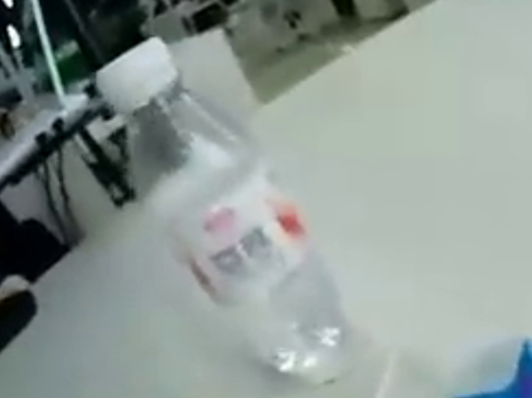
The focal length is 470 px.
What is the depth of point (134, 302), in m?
0.374
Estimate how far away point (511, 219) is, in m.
0.268
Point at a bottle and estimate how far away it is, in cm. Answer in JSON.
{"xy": [204, 180], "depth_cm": 17.6}
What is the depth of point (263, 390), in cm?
24.5
